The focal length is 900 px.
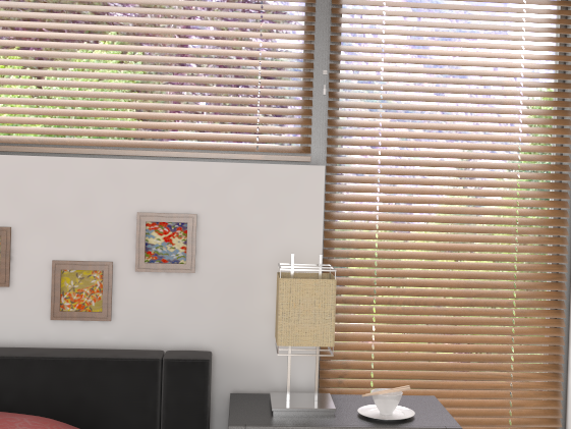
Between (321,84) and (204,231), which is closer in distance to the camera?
(204,231)

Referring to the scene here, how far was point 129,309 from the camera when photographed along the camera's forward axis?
3.09 meters

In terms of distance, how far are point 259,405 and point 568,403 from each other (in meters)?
1.30

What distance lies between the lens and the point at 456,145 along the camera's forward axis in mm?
3405

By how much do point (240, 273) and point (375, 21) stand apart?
1.08 m

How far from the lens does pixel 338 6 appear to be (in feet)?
11.2

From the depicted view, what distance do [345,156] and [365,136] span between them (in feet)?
0.41

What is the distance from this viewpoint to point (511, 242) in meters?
3.42

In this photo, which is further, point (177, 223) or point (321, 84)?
point (321, 84)

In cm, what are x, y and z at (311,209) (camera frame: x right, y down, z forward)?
(9, -2, 311)

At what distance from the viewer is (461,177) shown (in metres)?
3.47

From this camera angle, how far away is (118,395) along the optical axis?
2.91 metres

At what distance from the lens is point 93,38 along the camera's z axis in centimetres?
332

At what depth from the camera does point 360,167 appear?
11.2 feet

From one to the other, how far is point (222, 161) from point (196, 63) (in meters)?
0.37

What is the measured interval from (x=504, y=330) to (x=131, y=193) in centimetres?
150

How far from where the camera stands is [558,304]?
3.45 m

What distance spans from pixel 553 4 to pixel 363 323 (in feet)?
4.65

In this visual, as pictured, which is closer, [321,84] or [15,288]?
[15,288]

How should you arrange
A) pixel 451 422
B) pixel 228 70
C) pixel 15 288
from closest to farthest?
pixel 451 422 < pixel 15 288 < pixel 228 70

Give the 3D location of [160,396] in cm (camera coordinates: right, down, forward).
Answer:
(-40, 58, 294)

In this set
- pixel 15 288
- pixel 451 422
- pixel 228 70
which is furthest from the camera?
pixel 228 70

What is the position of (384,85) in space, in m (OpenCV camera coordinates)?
(0.37, -0.49, 3.39)
